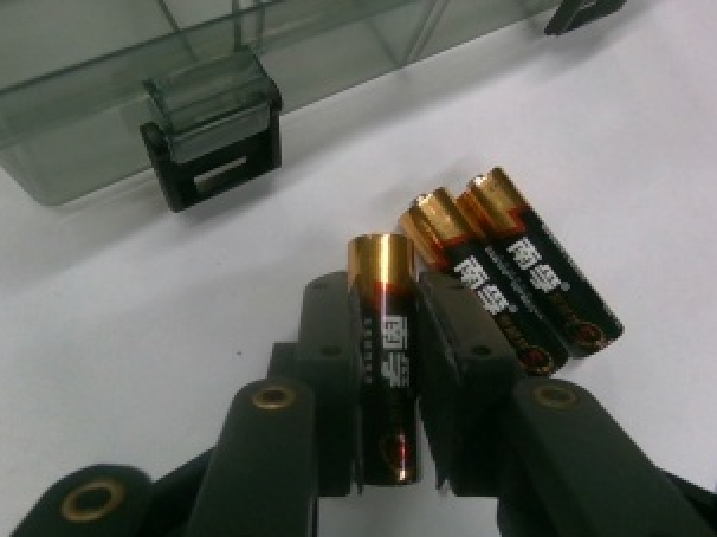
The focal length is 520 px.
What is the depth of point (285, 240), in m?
0.121
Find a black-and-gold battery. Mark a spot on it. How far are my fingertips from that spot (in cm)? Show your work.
Where the fingertips would meet: pixel (377, 318), depth ≈ 11.4 cm
Black-and-gold battery: pixel (379, 254), depth ≈ 9.5 cm
Ahead = object depth - fingertip depth = 9.5 - 11.4 = -1.9 cm
Right of the fingertips ≈ -0.1 cm
Down from the fingertips ≈ -1.3 cm
Total distance = sqrt(ahead^2 + right^2 + down^2) = sqrt((-1.9)^2 + (-0.1)^2 + (-1.3)^2) = 2.3 cm
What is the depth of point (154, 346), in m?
0.110
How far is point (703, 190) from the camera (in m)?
0.152
